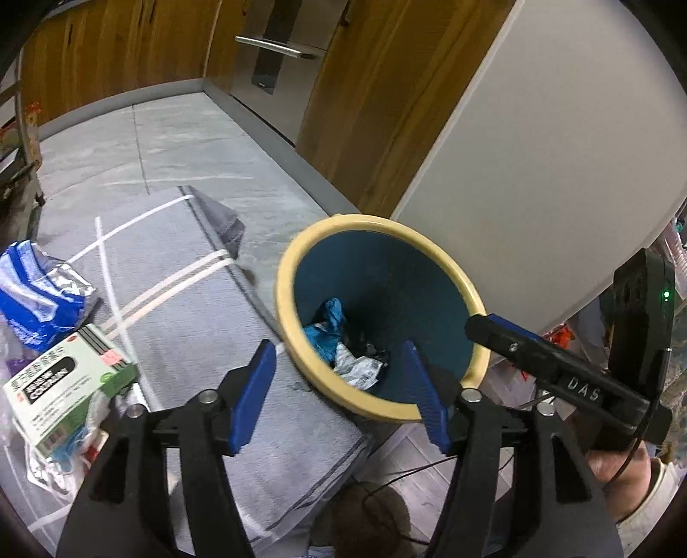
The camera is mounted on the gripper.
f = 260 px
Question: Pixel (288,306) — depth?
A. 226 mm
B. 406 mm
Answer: A. 226 mm

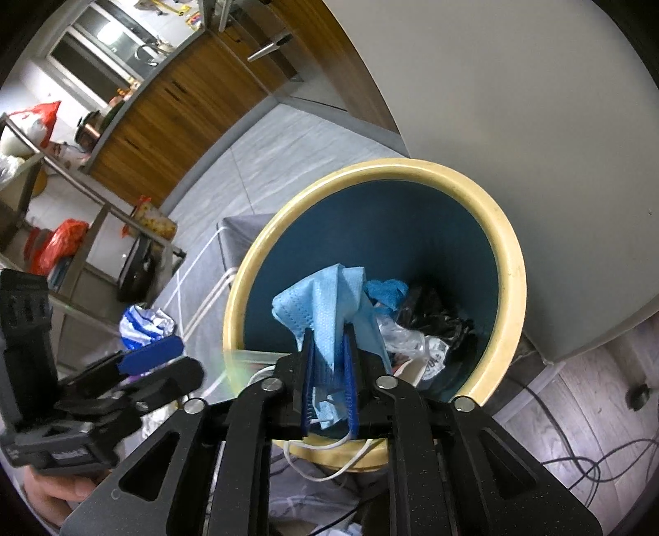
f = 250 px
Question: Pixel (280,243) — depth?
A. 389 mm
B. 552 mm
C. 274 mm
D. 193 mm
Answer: C. 274 mm

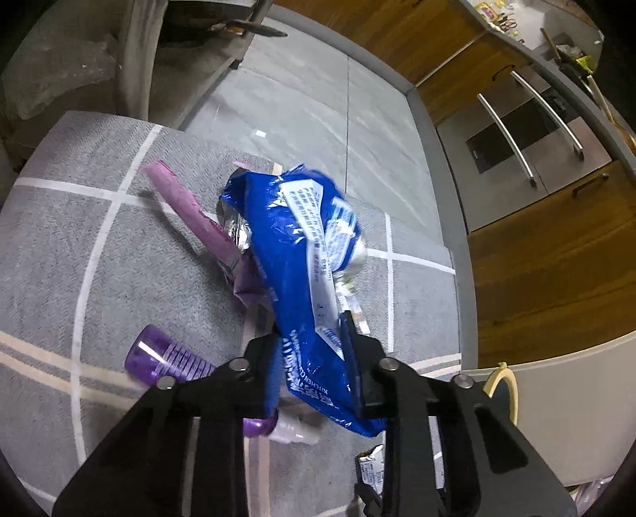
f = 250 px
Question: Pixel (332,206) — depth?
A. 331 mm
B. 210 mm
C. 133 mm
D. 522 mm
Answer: C. 133 mm

